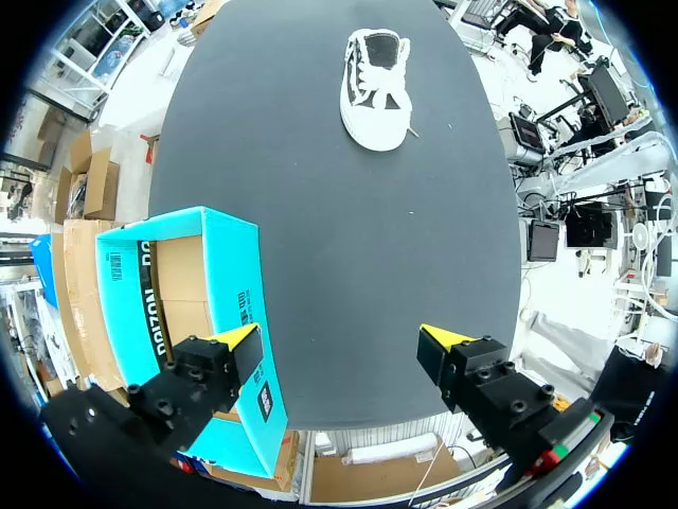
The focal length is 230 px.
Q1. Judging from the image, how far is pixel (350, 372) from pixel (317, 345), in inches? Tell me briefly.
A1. Best guess: 2.8 inches.

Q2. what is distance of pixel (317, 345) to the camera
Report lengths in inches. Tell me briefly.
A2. It's about 12.4 inches away.

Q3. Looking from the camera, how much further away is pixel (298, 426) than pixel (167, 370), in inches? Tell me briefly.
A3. My estimate is 10.2 inches.

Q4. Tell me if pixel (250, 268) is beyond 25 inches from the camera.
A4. No

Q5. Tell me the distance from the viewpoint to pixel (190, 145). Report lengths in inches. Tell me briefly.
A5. Pixel (190, 145) sits about 12.1 inches away.

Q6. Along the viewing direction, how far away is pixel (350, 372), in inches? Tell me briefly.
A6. Somewhere near 12.5 inches.

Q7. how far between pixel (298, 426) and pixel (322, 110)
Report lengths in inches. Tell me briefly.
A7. That's roughly 21.9 inches.

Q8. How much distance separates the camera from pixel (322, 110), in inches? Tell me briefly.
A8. Estimated at 12.2 inches.

